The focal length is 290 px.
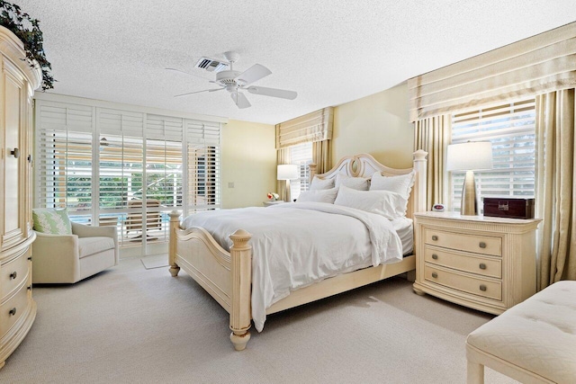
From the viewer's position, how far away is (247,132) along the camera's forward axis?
5.98 m

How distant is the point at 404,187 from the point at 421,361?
1985mm

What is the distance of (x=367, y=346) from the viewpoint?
2100mm

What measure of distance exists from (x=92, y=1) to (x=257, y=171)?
13.9 ft

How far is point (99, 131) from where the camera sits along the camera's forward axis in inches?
178

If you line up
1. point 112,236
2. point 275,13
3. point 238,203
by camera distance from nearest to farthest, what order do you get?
point 275,13 → point 112,236 → point 238,203

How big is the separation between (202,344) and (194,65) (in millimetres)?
2673

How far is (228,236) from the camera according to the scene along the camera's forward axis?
8.29ft

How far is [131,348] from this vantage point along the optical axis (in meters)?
2.09

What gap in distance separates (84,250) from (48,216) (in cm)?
67

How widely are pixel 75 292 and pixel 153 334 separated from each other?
156cm

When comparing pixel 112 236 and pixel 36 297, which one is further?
pixel 112 236

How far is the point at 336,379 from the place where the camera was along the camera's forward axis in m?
1.75

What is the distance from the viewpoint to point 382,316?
2572 millimetres

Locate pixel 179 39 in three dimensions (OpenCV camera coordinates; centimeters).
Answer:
(-100, -141, 263)

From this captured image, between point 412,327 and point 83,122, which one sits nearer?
point 412,327

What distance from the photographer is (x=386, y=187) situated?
353 cm

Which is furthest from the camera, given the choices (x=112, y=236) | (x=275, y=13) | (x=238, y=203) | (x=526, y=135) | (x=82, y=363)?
(x=238, y=203)

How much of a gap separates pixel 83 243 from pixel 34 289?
2.15 feet

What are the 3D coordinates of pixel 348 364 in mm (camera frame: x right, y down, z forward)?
(402, 1142, 1895)

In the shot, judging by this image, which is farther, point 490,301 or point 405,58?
point 405,58

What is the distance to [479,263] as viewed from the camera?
101 inches

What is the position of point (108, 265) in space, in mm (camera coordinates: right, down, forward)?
(-2415, 993, 3855)
